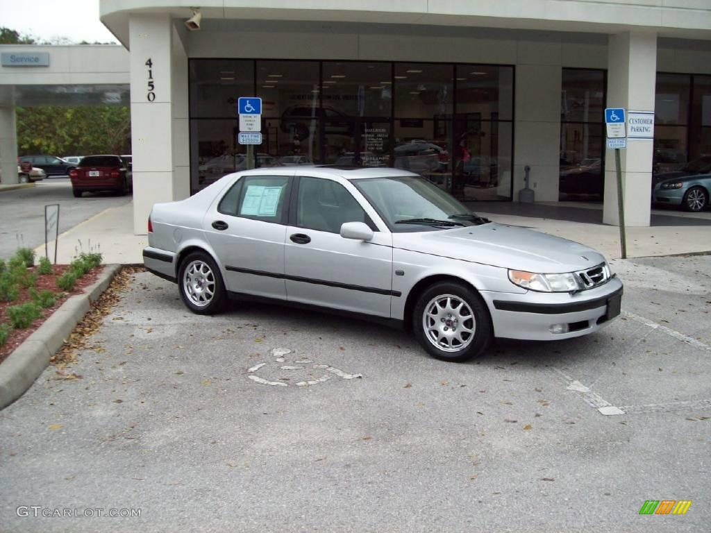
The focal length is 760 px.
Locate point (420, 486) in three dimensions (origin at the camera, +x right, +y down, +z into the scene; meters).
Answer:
(0.37, 1.24, 4.27)

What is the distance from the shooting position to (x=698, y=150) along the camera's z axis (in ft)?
78.6

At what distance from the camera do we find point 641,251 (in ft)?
41.7

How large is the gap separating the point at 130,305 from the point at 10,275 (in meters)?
1.46

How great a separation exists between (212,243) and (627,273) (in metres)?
6.15

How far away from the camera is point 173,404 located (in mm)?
5609

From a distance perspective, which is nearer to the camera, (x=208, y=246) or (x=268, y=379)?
(x=268, y=379)

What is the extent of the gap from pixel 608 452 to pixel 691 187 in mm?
16914

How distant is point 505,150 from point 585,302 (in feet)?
55.0

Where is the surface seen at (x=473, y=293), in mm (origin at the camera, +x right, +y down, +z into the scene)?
(983, 222, 6305)

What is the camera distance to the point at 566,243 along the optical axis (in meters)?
7.14

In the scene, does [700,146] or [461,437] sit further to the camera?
[700,146]

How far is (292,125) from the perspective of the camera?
21.1 m

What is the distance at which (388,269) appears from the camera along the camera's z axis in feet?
21.9

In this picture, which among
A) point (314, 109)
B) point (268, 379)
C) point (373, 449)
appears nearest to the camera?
point (373, 449)

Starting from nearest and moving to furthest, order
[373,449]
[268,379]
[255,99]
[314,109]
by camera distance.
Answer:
[373,449], [268,379], [255,99], [314,109]

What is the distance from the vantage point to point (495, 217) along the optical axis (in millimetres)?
17562

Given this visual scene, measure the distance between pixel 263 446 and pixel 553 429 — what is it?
6.37 ft

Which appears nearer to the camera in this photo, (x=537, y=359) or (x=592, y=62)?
(x=537, y=359)

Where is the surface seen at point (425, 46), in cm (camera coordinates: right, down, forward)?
(192, -606, 2092)

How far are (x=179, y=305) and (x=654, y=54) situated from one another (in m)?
12.3

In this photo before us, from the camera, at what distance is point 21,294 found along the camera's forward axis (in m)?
8.49

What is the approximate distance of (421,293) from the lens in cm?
662
